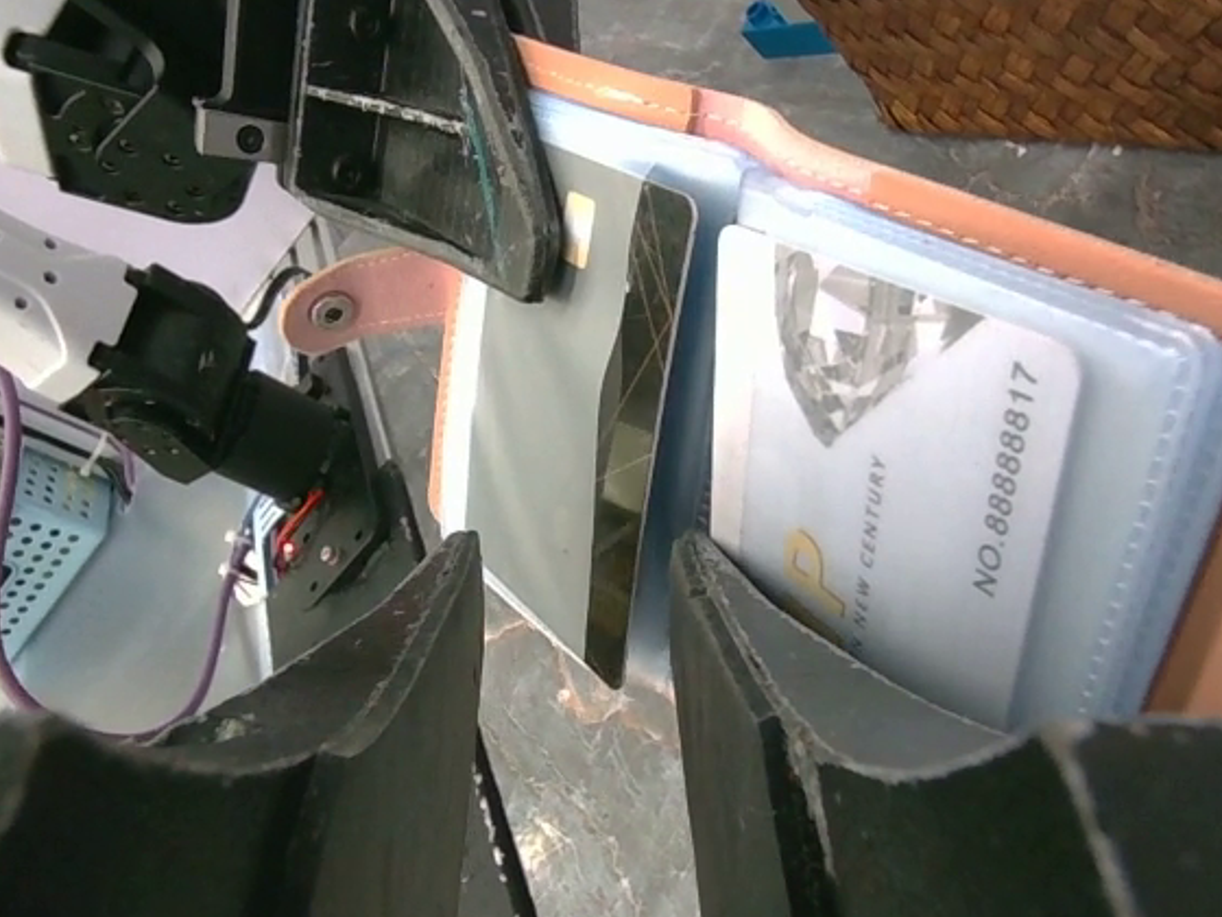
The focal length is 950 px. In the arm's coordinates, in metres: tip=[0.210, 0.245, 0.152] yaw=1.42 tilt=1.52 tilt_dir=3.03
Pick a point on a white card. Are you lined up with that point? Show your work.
White card: at (895, 400)
Going straight down, the gripper lands at: (606, 564)
Offset right in the picture ~ 0.060 m
Offset up in the picture ~ -0.011 m, after correcting for the viewing angle (in raw pixels, the point is above the landing spot)
Picture right, in the arm's axes = (cos(yaw), sin(yaw)) = (cos(1.42), sin(1.42)) = (0.150, 0.989)
Picture up, in the arm's axes = (-sin(yaw), cos(yaw)) = (-0.989, 0.150)
Move = offset right * picture right + offset up * picture up = 0.060 * (0.150, 0.989) + (-0.011) * (-0.989, 0.150) = (0.020, 0.058) m
New position = tip + move = (0.210, 0.245) + (0.020, 0.058) = (0.230, 0.303) m
Length of the move = sqrt(0.020**2 + 0.058**2) = 0.061 m
Lined up (within 0.02 m)? 0.061 >= 0.02, so no
